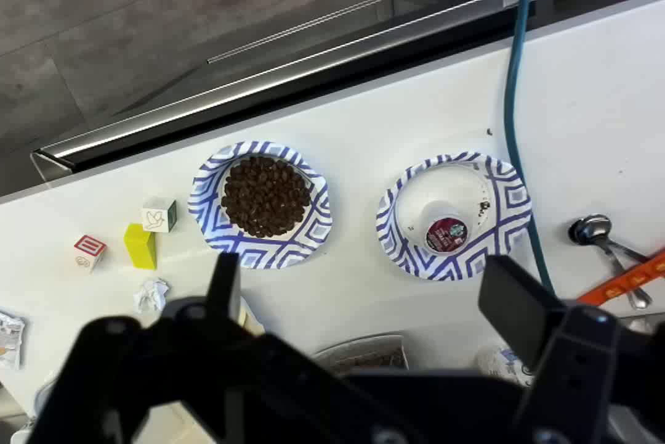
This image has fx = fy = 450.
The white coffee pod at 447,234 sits 44.9 cm from the camera.
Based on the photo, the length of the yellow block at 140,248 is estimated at 5.4 cm.
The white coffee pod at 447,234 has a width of 4.9 cm.
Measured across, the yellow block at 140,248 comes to 3.4 cm.
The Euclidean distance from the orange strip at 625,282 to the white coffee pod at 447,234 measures 20.4 cm.
